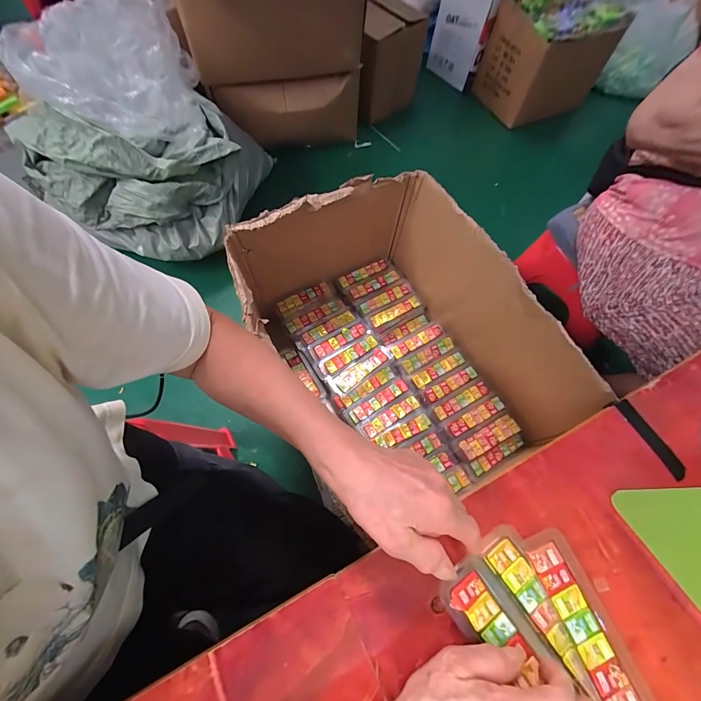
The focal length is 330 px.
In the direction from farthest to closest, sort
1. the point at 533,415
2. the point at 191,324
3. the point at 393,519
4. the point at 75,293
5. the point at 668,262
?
the point at 668,262 > the point at 533,415 > the point at 191,324 > the point at 393,519 > the point at 75,293

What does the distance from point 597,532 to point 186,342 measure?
0.419 metres

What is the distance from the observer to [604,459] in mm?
350

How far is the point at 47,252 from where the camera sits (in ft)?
0.618

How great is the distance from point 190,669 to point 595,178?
1136mm

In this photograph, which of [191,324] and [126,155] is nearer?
[191,324]

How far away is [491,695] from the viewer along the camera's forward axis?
0.732 feet

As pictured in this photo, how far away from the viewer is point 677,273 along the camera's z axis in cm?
64.0

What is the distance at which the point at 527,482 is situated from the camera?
1.108 ft

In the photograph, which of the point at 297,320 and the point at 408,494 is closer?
the point at 408,494

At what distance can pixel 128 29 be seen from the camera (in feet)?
3.078

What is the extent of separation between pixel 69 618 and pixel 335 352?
0.512 meters

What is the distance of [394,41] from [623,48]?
1261 mm

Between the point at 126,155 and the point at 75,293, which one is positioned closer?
the point at 75,293

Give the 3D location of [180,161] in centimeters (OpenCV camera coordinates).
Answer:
(-47.4, -52.8, 93.5)

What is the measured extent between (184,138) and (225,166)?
0.132m

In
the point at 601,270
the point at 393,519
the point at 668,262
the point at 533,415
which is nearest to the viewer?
the point at 393,519

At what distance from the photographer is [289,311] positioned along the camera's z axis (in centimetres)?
72.2

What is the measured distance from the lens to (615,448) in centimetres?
35.6

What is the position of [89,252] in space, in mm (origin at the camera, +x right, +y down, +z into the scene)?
(-167, -62, 214)

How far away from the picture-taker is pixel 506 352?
1.995 ft

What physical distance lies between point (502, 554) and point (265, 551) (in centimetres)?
29.3

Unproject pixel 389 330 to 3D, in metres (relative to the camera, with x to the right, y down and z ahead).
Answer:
(0.087, -0.045, 0.752)
